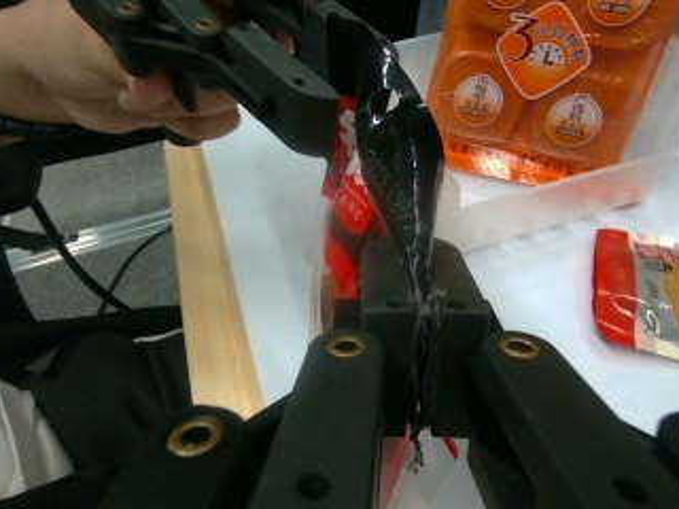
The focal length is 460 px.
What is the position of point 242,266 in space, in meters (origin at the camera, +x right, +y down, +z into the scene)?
(-0.068, 0.008, 0.330)

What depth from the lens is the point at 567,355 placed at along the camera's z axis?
0.824ft

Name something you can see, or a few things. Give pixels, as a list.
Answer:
- red snack packet (393, 138)

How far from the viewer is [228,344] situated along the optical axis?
0.304 m

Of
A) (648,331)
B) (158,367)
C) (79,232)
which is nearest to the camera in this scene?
(648,331)

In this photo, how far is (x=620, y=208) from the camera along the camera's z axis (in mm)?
320

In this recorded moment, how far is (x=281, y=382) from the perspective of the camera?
264 mm

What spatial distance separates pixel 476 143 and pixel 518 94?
0.046 meters

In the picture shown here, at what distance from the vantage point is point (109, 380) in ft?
1.098

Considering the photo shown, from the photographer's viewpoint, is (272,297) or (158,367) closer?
(272,297)

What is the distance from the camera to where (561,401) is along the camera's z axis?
0.195 ft

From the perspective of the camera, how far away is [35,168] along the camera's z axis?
1.391 ft

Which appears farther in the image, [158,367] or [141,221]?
[141,221]

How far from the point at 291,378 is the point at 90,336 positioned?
0.200 m

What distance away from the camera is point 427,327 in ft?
0.262

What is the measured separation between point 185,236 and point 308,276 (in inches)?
5.14

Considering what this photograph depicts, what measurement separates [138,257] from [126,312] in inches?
39.20

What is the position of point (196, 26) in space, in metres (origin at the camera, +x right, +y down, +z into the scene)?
(-0.041, -0.066, 0.135)
